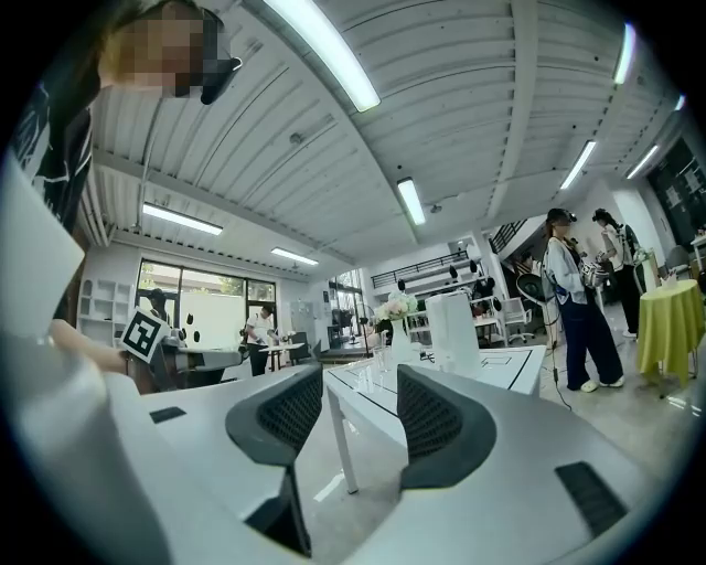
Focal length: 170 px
Check: point (383,240) nearer than 8.7 m to camera? (Y/N) Y
What's the z-distance of point (371,182) from the camera, in metres? Digits only. 2.19
Which one is deeper in the image, point (355,188) or point (381,252)? point (381,252)
